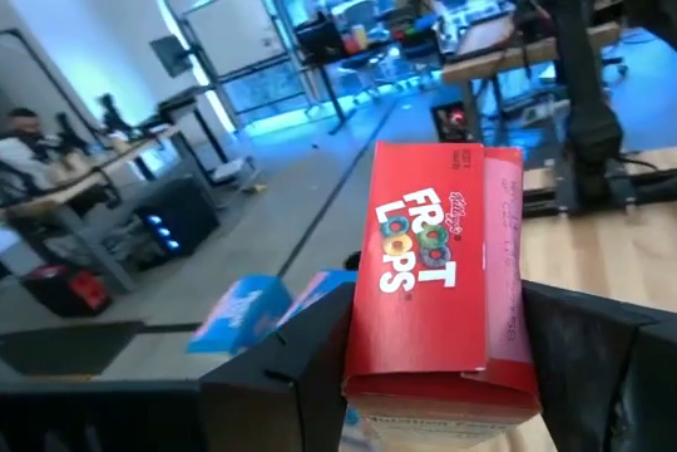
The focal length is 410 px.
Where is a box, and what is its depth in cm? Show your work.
Pixel: (435, 289)
Opposite edges: (355, 292), (519, 294)
Apparent size = sqrt((519 - 355)^2 + (294 - 292)^2) = 164 px
Real size: about 3.8 cm
Depth = focal length * real size / apparent size = 410 * 3.8 / 164 = 9.5 cm
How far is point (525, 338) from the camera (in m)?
0.09
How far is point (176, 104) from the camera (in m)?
3.34
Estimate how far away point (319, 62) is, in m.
4.19
